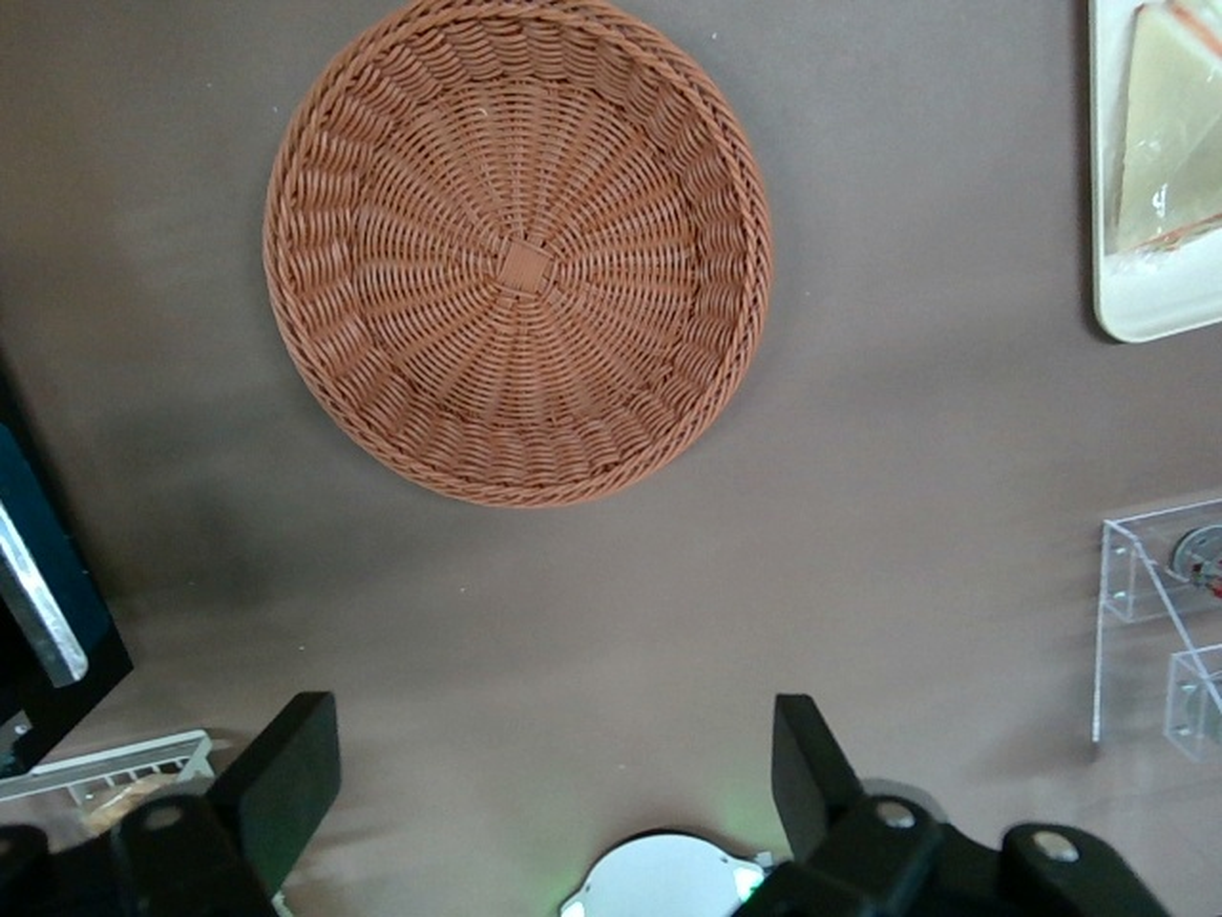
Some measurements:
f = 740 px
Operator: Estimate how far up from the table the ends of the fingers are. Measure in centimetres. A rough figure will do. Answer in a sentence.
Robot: I'd estimate 36 cm.
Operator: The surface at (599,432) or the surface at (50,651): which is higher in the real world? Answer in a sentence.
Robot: The surface at (50,651) is higher.
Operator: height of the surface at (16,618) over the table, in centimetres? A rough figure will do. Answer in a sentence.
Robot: Its height is 11 cm.
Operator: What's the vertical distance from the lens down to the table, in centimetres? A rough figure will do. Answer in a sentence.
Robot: It's 50 cm up.
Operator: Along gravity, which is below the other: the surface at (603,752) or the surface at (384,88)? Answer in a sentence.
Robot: It's the surface at (603,752).
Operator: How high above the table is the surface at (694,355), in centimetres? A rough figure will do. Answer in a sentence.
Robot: It's 3 cm up.
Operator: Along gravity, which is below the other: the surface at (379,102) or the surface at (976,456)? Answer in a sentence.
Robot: It's the surface at (976,456).
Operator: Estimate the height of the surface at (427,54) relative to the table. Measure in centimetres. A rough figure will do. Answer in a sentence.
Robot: Its height is 4 cm.
